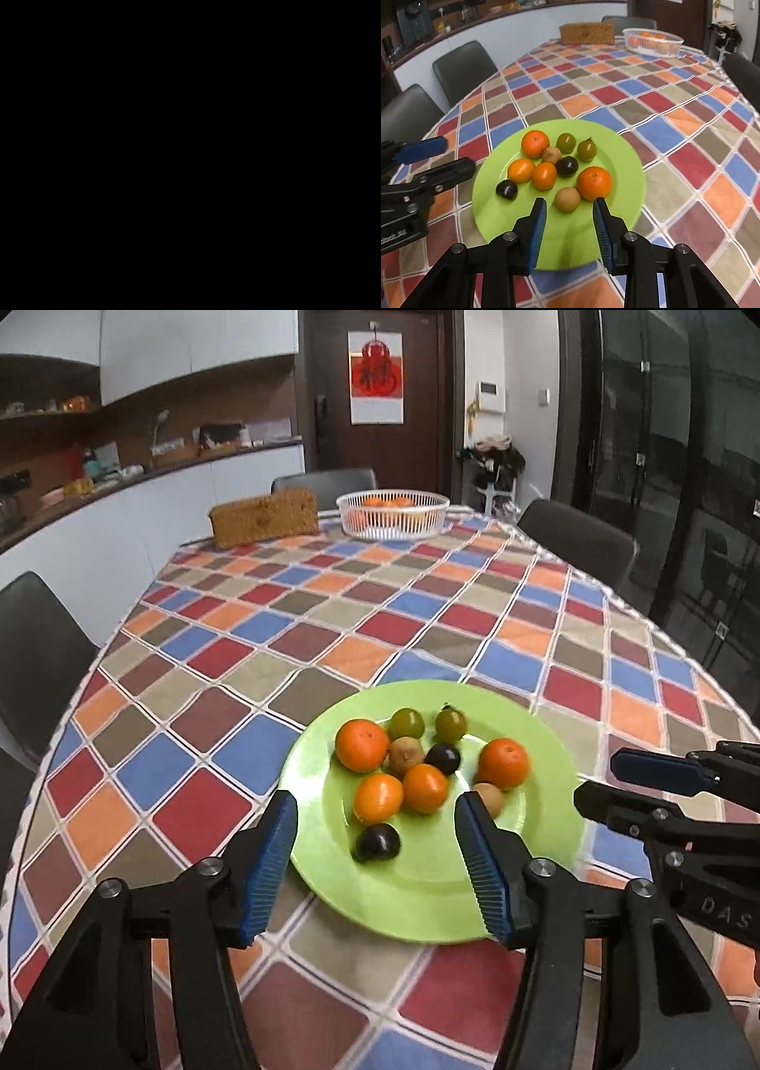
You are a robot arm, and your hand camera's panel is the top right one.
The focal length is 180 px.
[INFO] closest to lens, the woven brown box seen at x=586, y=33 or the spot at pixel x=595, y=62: The spot at pixel x=595, y=62.
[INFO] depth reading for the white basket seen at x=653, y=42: 53 centimeters.
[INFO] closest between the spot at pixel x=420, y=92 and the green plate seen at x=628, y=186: The green plate seen at x=628, y=186.
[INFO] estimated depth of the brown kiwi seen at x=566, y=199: 19 centimeters.
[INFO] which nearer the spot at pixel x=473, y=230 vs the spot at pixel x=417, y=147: The spot at pixel x=417, y=147.
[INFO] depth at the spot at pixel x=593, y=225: 18 centimeters.
